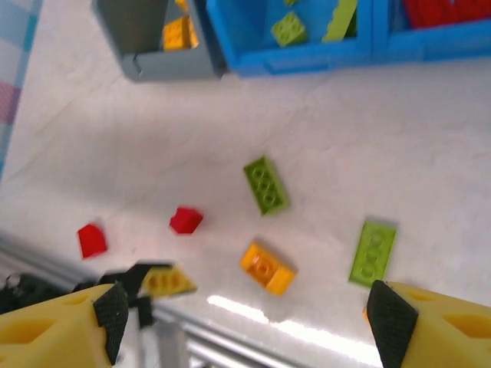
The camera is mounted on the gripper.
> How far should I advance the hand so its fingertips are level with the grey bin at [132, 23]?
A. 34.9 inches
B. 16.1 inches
B.
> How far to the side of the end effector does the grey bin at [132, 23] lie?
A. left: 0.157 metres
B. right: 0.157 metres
A.
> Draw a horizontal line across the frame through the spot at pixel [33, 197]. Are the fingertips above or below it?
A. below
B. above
A.
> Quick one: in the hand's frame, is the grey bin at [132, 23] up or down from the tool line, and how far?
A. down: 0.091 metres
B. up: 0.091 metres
B.
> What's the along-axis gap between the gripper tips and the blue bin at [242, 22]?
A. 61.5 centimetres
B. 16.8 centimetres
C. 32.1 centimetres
C.
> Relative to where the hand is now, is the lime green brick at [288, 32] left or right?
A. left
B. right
B.
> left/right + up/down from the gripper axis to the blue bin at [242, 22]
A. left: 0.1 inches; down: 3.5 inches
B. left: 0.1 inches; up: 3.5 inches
B.
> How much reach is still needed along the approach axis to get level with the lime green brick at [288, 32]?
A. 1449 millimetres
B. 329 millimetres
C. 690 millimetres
B.
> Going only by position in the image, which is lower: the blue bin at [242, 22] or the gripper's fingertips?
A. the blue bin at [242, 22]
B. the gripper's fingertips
B.
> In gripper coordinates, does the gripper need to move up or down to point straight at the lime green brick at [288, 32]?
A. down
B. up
B.
